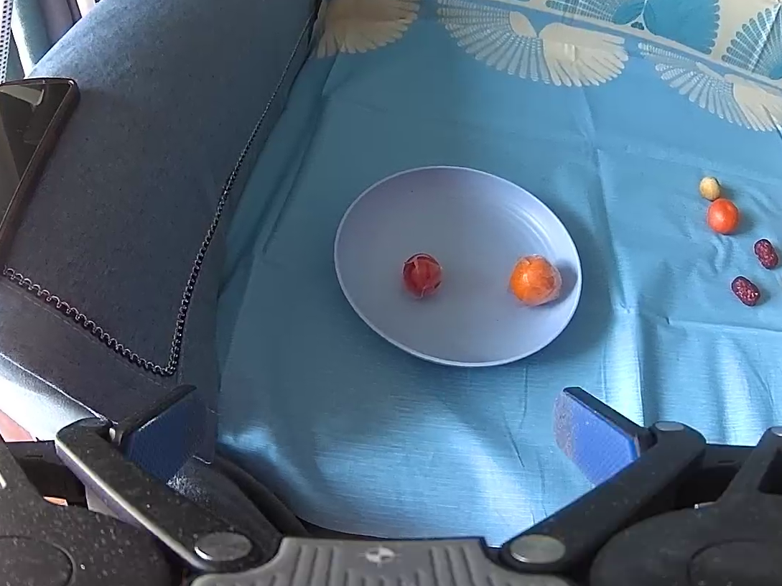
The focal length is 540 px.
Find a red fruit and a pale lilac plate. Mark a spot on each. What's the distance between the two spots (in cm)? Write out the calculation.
Red fruit: at (421, 273), depth ≈ 39.6 cm
Pale lilac plate: at (457, 205), depth ≈ 46.1 cm
Offset in the image plane ≈ 6.8 cm
Depth offset = 46.1 − 39.6 = 6.5 cm
Total distance = √(offset in the image plane² + depth offset²) = √(6.8² + 6.5²) = 9.4 cm
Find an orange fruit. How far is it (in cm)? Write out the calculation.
Position in the image: (535, 280)
Edges: (509, 286), (561, 275)
Size in pixels = √((561 − 509)² + (286 − 275)²) = 53 px
Physical size ≈ 4.1 cm
Depth = focal length × physical size ÷ size in pixels = 540 × 4.1 ÷ 53 = 41.8 cm
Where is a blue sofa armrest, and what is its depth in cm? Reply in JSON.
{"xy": [148, 128], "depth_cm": 32.8}
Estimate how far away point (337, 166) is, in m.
0.49
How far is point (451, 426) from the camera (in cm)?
34.9
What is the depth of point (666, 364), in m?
0.38
